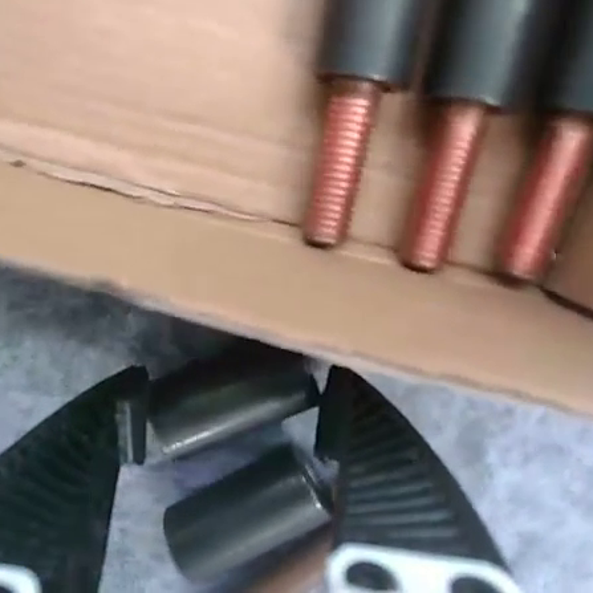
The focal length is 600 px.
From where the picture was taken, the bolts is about 11.9cm away.
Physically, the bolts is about 3.3cm in length.
